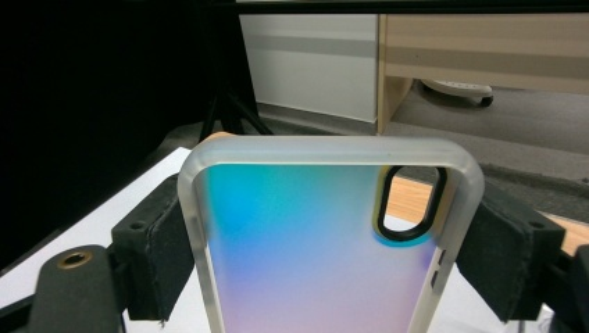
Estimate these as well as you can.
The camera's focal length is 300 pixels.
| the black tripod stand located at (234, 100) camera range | 159.4 centimeters. |
